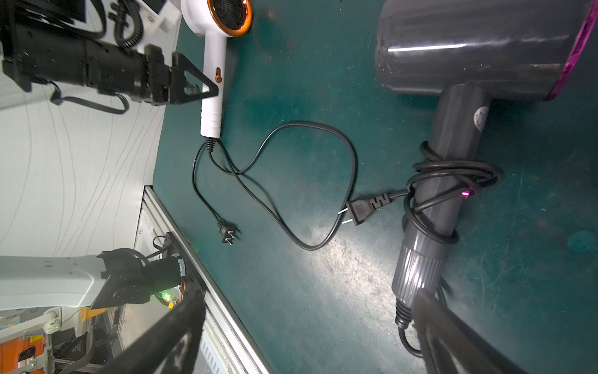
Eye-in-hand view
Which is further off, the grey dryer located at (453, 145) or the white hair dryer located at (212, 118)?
The white hair dryer
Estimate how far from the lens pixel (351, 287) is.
9.7in
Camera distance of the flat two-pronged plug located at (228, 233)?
15.1in
